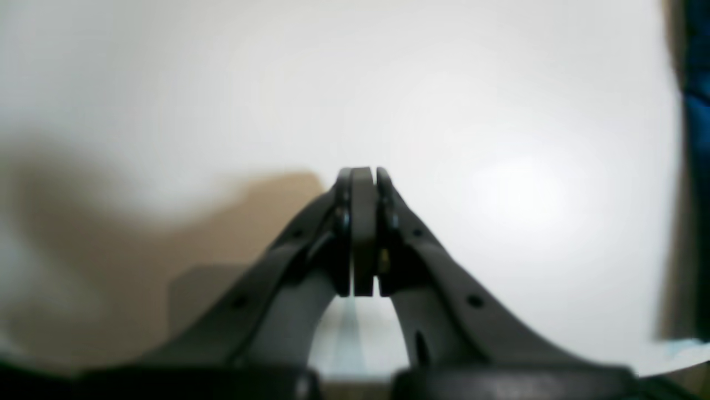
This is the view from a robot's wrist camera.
1. what is distance of the point at (85, 200) to the camera
About 13.6 cm
2. Find the distance between the point at (672, 325) and the camera.
About 15.0 cm
3. Is the point at (328, 113) out past 9 cm from the camera?
Yes
4. i need the depth for the point at (698, 45)
About 14.5 cm
5. Estimate depth: the point at (49, 65).
About 13.3 cm
6. Tell me the distance between the point at (698, 45) and the point at (448, 64).
About 12.7 cm
7. Give an estimate of the distance between the point at (672, 325) and the point at (49, 65).
About 32.5 cm
8. depth of the point at (264, 156)
About 13.9 cm
